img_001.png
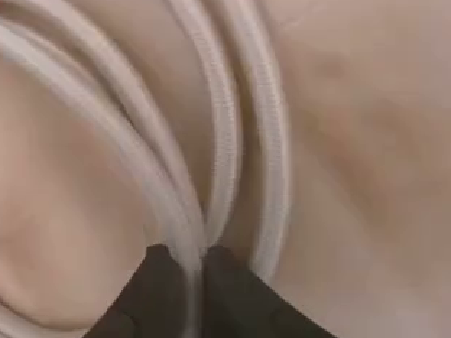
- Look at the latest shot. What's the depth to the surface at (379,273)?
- approximately 4.2 inches
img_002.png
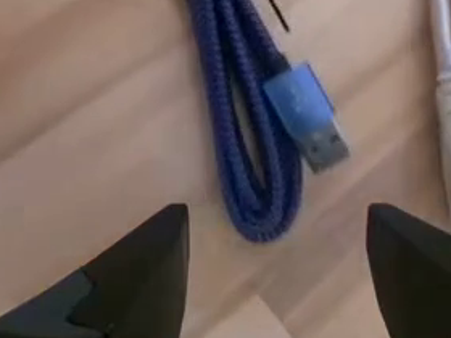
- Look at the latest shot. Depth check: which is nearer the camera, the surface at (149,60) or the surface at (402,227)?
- the surface at (402,227)
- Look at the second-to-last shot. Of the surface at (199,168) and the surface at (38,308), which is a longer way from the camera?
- the surface at (38,308)
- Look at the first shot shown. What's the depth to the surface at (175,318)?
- approximately 2.8 inches
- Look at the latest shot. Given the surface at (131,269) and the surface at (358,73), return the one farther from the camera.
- the surface at (358,73)
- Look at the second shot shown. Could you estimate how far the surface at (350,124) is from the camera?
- approximately 6.4 inches
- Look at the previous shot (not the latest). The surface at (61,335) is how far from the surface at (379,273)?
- approximately 3.4 inches
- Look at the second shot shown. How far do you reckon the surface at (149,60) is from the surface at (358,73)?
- approximately 2.6 inches
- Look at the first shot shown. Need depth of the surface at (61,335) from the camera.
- approximately 5.0 inches
